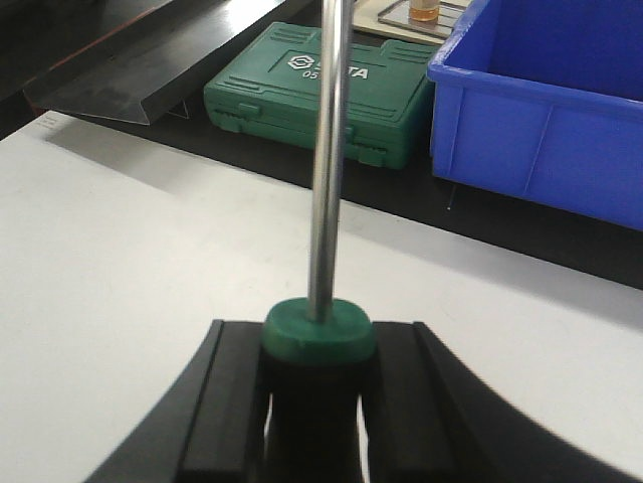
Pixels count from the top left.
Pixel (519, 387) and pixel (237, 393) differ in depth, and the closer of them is pixel (237, 393).
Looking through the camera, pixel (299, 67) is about 809 mm away.
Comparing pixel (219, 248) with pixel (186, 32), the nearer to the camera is pixel (219, 248).
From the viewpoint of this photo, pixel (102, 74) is 948 mm away.
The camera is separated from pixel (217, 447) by 72 mm.
